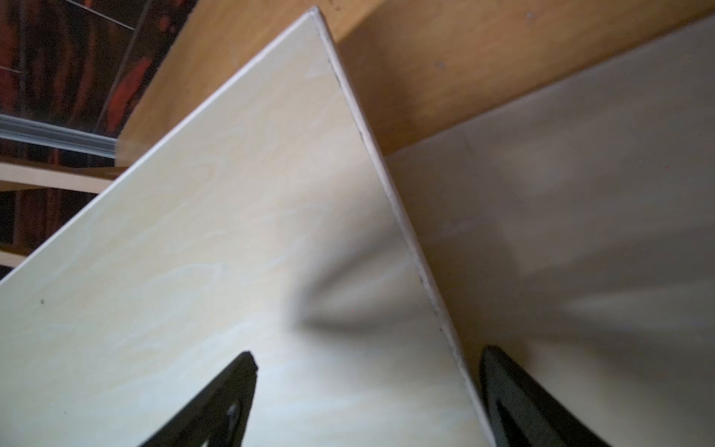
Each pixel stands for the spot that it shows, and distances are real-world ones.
The distance from the point at (335, 143) to the point at (149, 133) is 22.7 inches.
The nearer to the camera, of the point at (113, 400) and the point at (241, 419), is the point at (241, 419).
The range offset of the point at (149, 133) beyond the point at (475, 75) is 14.6 inches.
The point at (553, 319) lies at roughly 4.1 inches from the camera.
